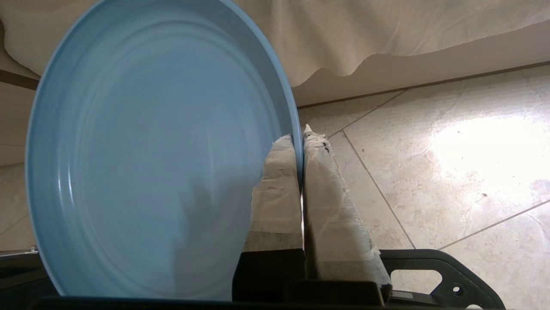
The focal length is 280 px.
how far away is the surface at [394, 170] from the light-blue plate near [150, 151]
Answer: 22 inches
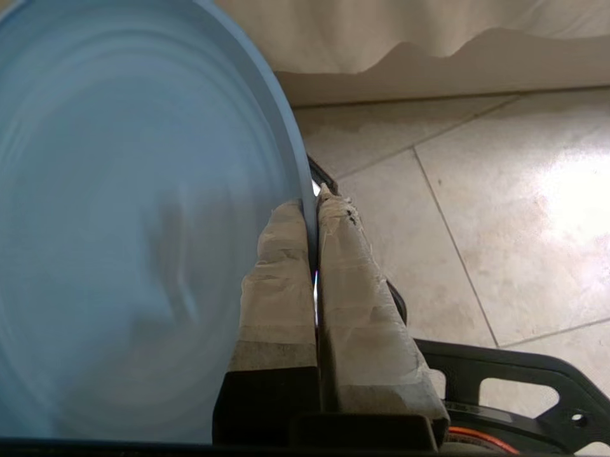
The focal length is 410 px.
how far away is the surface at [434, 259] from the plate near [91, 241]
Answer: 22 inches
